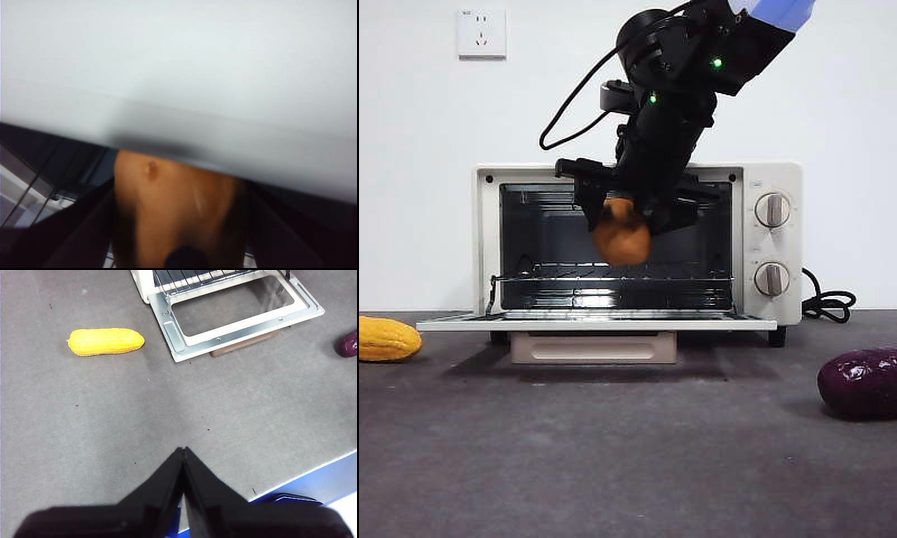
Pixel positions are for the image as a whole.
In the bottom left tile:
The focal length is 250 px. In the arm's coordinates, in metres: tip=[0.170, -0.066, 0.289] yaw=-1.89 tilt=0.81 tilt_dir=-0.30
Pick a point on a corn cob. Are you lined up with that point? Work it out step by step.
Corn cob: at (105, 341)
Spot straight below the gripper: (189, 507)
Error right in the image ~ -0.146 m
Error up in the image ~ 0.275 m
Image right, in the arm's axes = (cos(yaw), sin(yaw)) = (cos(-1.89), sin(-1.89)) = (-0.314, -0.949)
Image up, in the arm's axes = (-sin(yaw), cos(yaw)) = (0.949, -0.314)
Move = error right * image right + error up * image up = -0.146 * (-0.314, -0.949) + 0.275 * (0.949, -0.314) = (0.307, 0.052) m
Target = tip + move = (0.170, -0.066) + (0.307, 0.052) = (0.477, -0.014) m
Length of the move = sqrt(0.307**2 + 0.052**2) = 0.311 m
Lined up (within 0.02 m)? 0.311 >= 0.02, so no
